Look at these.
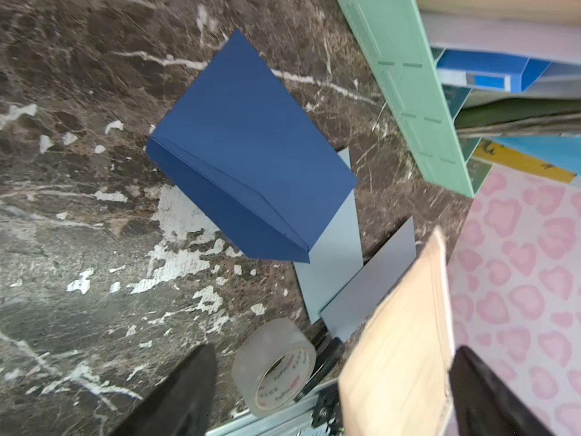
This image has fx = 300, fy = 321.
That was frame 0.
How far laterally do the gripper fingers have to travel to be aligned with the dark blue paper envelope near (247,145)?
left: 3 inches
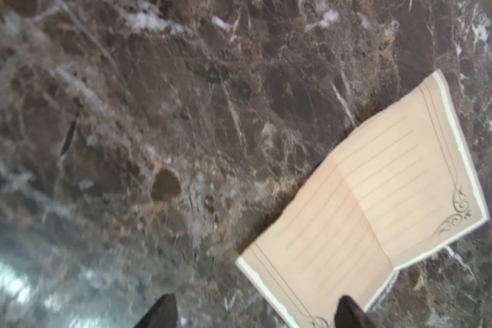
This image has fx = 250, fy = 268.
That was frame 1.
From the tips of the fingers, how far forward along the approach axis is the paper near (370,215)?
4 inches
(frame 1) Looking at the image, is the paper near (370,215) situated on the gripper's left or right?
right
